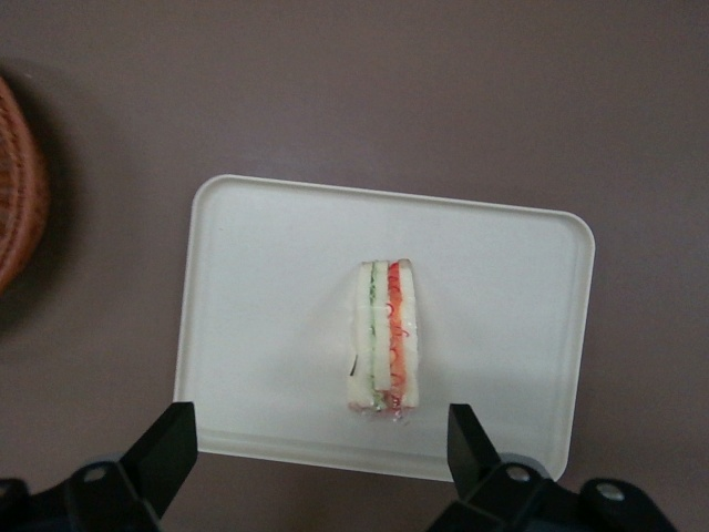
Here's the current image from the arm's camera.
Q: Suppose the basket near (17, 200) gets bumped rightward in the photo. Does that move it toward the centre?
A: Yes
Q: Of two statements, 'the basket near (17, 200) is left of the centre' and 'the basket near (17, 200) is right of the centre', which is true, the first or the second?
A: The first
